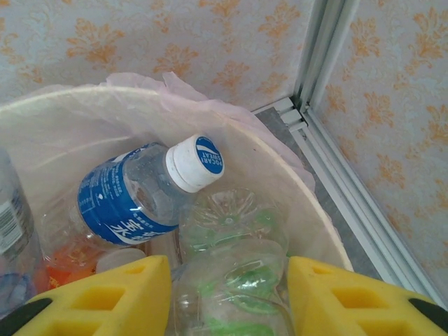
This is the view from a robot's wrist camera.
(1) Tell me if the blue-label bottle would slide into a 30 mm opening without touching the sides. Answer yes or no.
Solution: No
(2) The blue-label bottle — depth? (in millimetres)
Solution: 155 mm
(3) How much does the blue-label bottle measure along its longest side? (in millimetres)
Solution: 97 mm
